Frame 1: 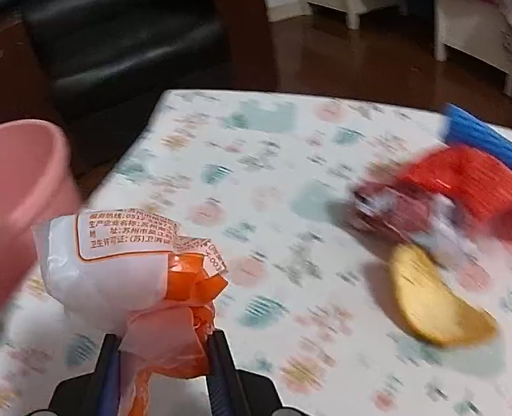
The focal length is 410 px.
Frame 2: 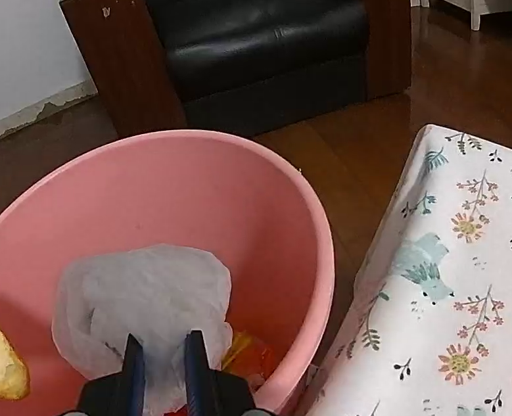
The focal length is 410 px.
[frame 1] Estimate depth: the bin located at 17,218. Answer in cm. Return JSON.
{"estimate_cm": 24.1}

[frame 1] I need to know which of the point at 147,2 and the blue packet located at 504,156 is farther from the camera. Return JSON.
{"estimate": "point at 147,2"}

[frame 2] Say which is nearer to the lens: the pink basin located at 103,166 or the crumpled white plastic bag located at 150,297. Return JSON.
{"estimate": "crumpled white plastic bag"}

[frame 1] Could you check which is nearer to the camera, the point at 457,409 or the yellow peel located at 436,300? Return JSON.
{"estimate": "point at 457,409"}

